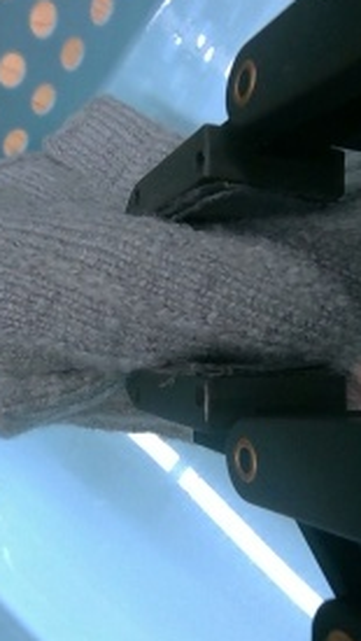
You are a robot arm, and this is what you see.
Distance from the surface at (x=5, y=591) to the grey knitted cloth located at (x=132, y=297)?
Approximately 13.5 cm.

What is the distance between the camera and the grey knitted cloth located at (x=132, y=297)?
Approximately 9.4 cm.

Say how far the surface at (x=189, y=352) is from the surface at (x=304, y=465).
Approximately 3.6 cm.

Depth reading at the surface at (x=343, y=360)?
Approximately 8.8 cm.

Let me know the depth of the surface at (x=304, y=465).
Approximately 6.1 cm.

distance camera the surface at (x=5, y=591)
Approximately 17.1 cm.

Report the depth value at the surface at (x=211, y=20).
Approximately 16.1 cm.

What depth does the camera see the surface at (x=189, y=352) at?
Approximately 9.3 cm.

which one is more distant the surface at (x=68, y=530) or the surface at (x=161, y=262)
The surface at (x=68, y=530).

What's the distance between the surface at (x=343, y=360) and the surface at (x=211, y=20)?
Approximately 12.7 cm.

